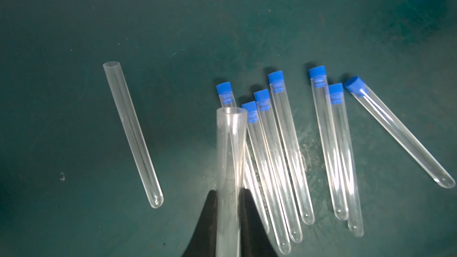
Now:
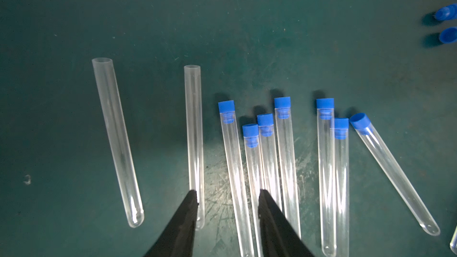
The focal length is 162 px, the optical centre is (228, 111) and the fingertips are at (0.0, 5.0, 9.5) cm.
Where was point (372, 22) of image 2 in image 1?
out of view
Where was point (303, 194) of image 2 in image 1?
[309, 163]
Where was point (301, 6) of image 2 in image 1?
out of view
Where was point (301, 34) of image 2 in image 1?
[286, 12]
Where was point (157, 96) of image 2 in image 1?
[161, 89]
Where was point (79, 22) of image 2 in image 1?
[88, 35]
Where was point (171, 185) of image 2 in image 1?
[183, 168]
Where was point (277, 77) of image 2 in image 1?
[268, 55]
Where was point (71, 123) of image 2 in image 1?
[92, 123]
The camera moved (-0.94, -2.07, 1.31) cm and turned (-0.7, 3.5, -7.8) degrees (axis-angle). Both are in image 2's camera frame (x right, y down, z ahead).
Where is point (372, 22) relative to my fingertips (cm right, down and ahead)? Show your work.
Same point in image 1: out of view, so can't triangulate
Depth ~ 17.0 cm
Right of the camera ~ 15.3 cm
Down from the camera ~ -8.8 cm
Offset = (right, down, depth) - fingertips = (15.3, -8.8, 17.0) - (0.0, 5.0, 9.5) = (15.3, -13.8, 7.5) cm
Between the fingers? no
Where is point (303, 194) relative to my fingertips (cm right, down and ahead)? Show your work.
Same point in image 1: (309, 163)
Lens distortion: small
Without the rotation = (309, 163) rotated by (0.7, -3.5, 7.8) degrees = (289, 169)
Parallax in y = 169 - 194 = -25 px
Pixels from centre = 169 - 111 = 58 px
Depth = (focal length * move down - pixels from centre * move ahead) / parallax = (162 * (-2.07) - 58 * 1.31) / (-25) = (-335.34 - 75.98) / (-25) = -411.32 / (-25) = 16.5 cm
Right of the camera ~ 7.7 cm
Down from the camera ~ 7.9 cm
Offset = (right, down, depth) - fingertips = (7.7, 7.9, 16.5) - (0.0, 5.0, 9.5) = (7.7, 2.9, 7.0) cm
Between the fingers? no
